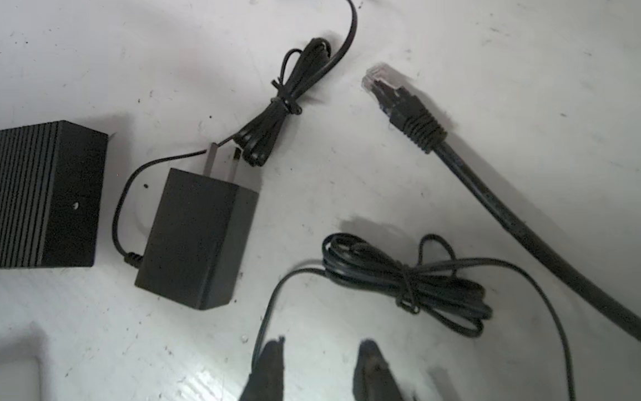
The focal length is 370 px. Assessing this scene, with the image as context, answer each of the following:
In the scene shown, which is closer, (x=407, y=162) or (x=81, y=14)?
(x=407, y=162)

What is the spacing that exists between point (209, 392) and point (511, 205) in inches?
5.80

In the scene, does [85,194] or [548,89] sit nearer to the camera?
[548,89]

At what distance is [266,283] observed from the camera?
0.174m

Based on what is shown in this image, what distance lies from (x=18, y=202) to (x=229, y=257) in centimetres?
10.8

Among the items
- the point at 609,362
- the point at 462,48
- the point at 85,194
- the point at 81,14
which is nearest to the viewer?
the point at 609,362

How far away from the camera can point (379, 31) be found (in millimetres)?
174

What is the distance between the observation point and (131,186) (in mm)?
198

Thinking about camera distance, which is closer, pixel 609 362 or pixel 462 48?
pixel 609 362

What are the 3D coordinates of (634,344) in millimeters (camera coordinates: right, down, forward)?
(109, 46, 138)

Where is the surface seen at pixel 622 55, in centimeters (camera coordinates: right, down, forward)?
(12.4, -5.6, 14.7)

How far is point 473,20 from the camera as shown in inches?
6.44

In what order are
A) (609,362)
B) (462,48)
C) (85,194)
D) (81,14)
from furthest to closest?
1. (81,14)
2. (85,194)
3. (462,48)
4. (609,362)

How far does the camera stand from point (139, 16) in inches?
8.34

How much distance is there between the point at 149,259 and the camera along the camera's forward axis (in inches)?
6.36

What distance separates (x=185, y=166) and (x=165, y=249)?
47 millimetres

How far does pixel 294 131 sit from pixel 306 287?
0.067 metres

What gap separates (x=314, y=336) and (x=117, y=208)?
11.5 cm

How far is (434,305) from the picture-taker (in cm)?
14.9

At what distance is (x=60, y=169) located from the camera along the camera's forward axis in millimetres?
178

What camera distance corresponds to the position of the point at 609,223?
0.471ft

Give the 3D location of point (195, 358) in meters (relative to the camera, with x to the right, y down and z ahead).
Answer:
(-0.056, 0.064, 0.178)

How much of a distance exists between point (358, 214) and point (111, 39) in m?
0.179
